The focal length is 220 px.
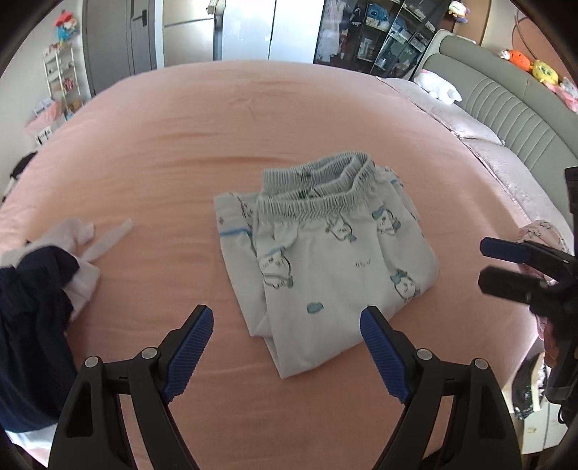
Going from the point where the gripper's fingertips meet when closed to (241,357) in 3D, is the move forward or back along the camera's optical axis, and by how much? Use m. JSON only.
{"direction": "forward", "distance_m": 0.028}

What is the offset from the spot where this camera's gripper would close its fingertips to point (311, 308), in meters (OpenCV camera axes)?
(0.019, 0.010, 0.029)

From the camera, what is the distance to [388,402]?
0.144m

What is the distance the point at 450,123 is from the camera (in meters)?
0.582

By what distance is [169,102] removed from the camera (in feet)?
1.348

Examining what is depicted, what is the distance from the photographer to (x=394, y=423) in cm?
13.2

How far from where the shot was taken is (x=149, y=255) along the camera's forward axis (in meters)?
0.195

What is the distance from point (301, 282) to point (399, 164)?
0.312m

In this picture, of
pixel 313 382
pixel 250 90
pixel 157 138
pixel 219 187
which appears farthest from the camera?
pixel 250 90

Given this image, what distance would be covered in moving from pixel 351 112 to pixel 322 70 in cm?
53.3

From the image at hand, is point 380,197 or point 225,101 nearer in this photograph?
point 380,197

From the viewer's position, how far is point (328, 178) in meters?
0.210

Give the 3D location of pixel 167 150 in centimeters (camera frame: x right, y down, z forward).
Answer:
(-18.7, -15.1, 29.1)

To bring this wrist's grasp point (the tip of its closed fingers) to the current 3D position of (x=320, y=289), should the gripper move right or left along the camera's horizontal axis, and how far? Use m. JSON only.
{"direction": "right", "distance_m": 0.026}

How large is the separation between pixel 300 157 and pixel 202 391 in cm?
31.0

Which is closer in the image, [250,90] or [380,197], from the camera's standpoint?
[380,197]

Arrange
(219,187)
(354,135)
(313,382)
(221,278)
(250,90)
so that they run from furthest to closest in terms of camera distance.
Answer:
(250,90)
(354,135)
(219,187)
(221,278)
(313,382)

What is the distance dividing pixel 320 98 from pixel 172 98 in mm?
388

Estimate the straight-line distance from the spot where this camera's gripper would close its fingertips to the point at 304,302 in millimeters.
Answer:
35

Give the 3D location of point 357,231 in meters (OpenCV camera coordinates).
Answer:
(0.063, -0.013, 0.191)

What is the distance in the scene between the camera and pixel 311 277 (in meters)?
0.172

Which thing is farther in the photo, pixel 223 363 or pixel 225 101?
pixel 225 101

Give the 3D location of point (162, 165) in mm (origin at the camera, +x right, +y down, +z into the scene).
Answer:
(-178, -117, 270)

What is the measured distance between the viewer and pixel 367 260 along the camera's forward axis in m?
0.176

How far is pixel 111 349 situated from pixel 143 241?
0.117m

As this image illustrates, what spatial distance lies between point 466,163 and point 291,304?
646 millimetres

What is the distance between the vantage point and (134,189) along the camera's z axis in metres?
0.240
